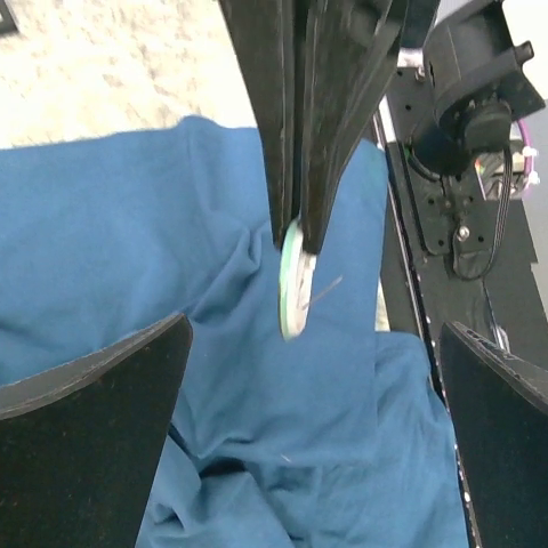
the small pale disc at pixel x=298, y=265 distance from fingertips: 2 cm
